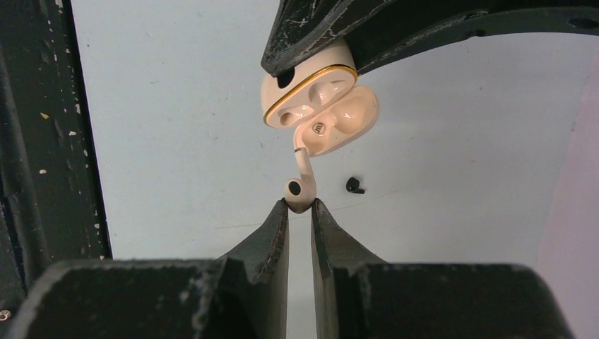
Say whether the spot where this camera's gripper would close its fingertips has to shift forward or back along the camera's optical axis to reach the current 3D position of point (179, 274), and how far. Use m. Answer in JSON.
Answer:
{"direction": "back", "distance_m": 0.117}

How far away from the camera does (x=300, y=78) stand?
132 millimetres

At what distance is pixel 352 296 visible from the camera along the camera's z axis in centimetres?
4.6

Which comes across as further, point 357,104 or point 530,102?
point 530,102

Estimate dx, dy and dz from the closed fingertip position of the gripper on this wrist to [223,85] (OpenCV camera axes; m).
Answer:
(-0.072, -0.096, 0.131)

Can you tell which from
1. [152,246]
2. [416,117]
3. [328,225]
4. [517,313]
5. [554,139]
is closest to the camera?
[517,313]

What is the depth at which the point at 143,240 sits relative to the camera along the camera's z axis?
291 mm

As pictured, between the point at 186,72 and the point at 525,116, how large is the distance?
0.488 metres

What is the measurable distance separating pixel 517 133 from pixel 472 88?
5.28 inches

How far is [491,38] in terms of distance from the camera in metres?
0.393

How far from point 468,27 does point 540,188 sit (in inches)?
22.12

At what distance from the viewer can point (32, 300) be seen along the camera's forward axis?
3.2cm

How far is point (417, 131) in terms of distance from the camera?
387mm

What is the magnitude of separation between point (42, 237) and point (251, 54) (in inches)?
9.48

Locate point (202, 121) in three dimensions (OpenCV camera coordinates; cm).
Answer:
(-9.3, -4.6, 28.2)

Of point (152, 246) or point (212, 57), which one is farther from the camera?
point (152, 246)

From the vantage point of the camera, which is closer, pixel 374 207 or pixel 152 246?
pixel 152 246

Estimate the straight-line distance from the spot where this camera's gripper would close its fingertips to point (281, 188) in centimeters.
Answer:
18.6

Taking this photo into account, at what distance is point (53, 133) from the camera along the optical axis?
238 mm

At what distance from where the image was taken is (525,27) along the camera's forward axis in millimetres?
106

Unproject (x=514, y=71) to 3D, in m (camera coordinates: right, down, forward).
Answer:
(0.302, -0.141, 0.427)

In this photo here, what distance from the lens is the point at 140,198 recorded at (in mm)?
279

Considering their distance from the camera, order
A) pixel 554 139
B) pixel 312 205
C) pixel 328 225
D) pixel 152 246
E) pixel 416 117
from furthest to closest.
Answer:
pixel 554 139 → pixel 416 117 → pixel 152 246 → pixel 312 205 → pixel 328 225

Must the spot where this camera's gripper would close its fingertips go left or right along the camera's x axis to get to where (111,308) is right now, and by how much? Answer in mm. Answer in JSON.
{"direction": "left", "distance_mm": 19}

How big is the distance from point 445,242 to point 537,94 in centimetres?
26.7

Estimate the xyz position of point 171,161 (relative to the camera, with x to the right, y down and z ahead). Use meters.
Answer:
(-0.121, -0.009, 0.281)

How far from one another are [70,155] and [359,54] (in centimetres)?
24.5
